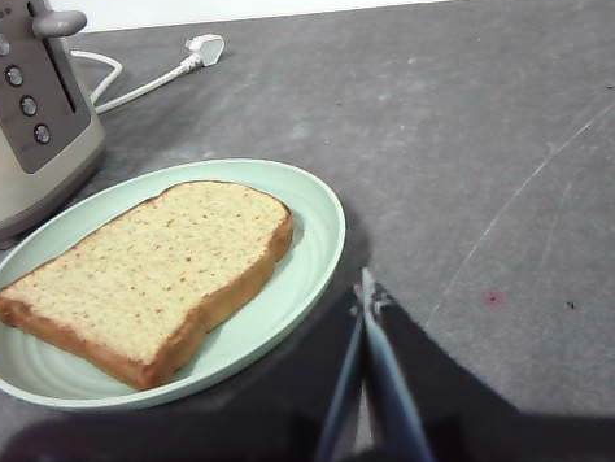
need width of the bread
I'd say 0.135 m.
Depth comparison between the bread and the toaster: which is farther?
The toaster is deeper.
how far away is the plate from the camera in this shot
0.287 m from the camera.
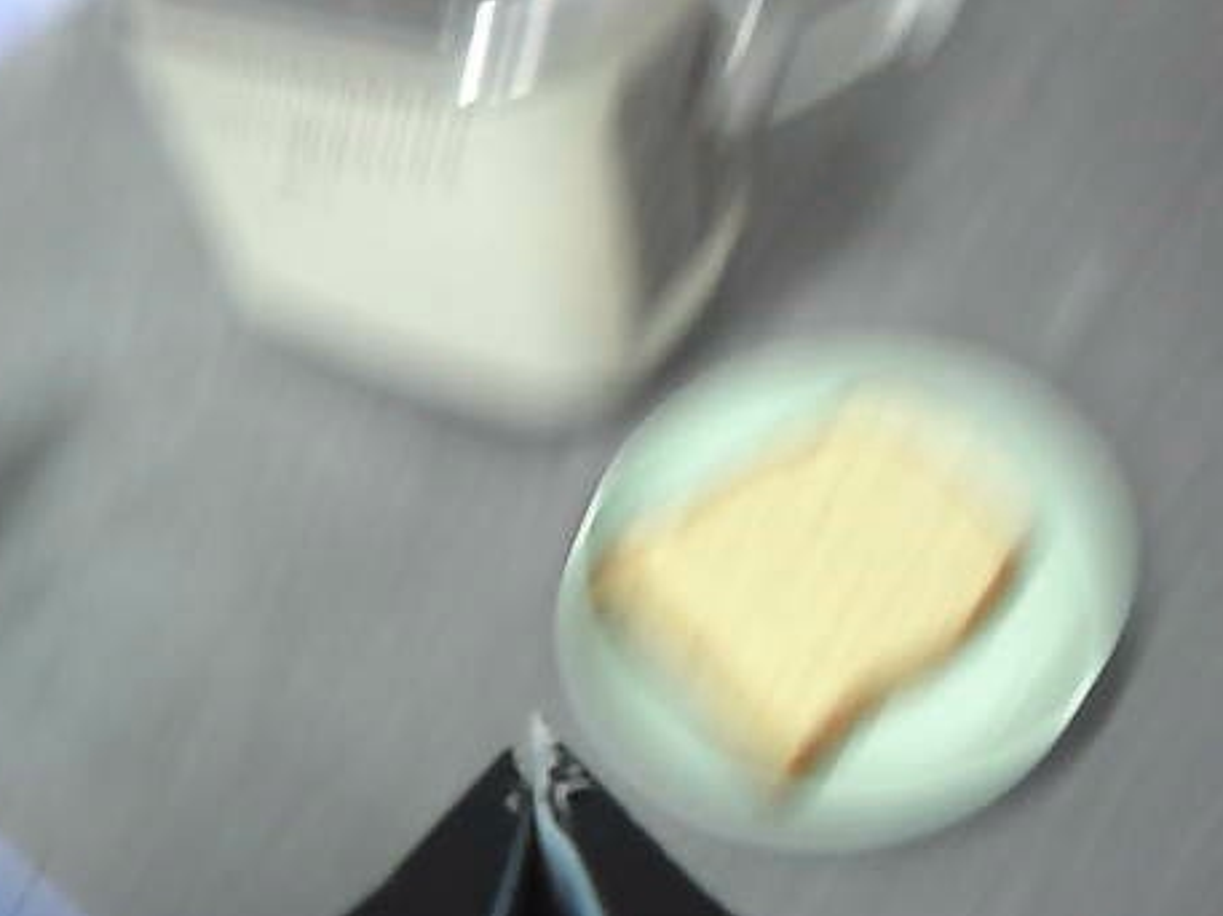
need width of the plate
I'd say 0.198 m.
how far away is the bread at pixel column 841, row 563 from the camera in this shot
0.458 m from the camera.
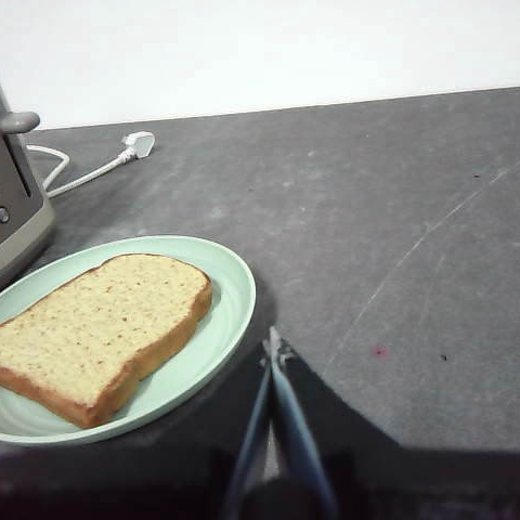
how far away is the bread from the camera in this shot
0.297 m from the camera.
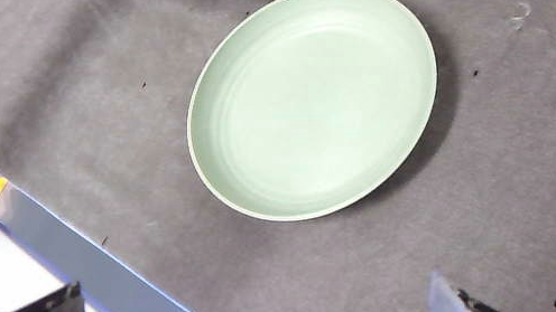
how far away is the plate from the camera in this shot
0.400 m from the camera.
